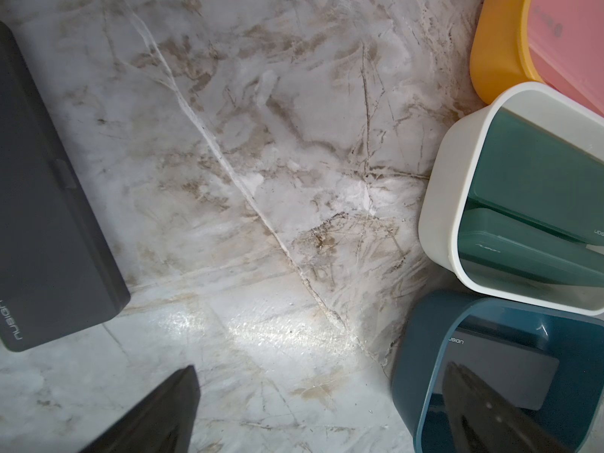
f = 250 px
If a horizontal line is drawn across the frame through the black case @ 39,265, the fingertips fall below it.
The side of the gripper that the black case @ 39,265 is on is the left.
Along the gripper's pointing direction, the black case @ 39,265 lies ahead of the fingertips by 7.7 centimeters.
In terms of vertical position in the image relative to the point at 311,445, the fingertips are further up.
